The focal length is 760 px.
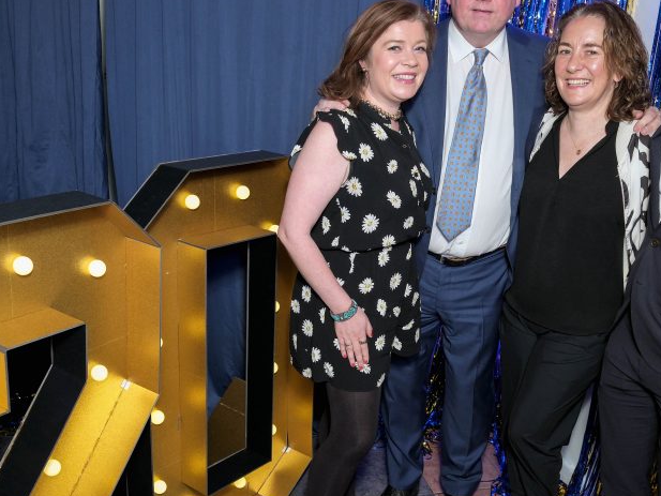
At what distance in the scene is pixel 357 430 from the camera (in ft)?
6.46

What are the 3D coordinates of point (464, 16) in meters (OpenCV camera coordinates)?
(0.37, -0.64, 2.14)

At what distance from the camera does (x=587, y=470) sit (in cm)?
258

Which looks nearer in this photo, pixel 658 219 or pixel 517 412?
pixel 658 219

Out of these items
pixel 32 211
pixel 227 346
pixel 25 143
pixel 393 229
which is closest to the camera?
pixel 32 211

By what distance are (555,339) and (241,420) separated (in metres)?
1.07

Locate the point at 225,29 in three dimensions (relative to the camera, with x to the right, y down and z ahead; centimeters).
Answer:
(-33, -69, 243)

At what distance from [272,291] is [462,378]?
0.68m

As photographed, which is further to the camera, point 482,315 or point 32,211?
point 482,315

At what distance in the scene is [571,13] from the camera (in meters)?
2.07

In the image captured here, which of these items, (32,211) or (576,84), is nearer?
(32,211)

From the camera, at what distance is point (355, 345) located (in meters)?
1.91

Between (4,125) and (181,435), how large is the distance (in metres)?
1.06

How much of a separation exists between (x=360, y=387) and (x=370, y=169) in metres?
0.56

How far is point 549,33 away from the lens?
2.76m

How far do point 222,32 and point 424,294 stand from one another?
3.41 feet

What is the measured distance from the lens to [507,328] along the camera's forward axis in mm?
2269

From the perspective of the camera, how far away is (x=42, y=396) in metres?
1.74

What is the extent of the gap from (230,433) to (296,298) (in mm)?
767

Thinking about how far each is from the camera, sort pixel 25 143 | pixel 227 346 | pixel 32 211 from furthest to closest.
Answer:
pixel 227 346 > pixel 25 143 > pixel 32 211

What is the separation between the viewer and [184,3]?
7.74 ft

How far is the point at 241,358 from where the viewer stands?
285cm

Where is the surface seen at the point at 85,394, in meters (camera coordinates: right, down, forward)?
(-0.61, 0.36, 1.85)
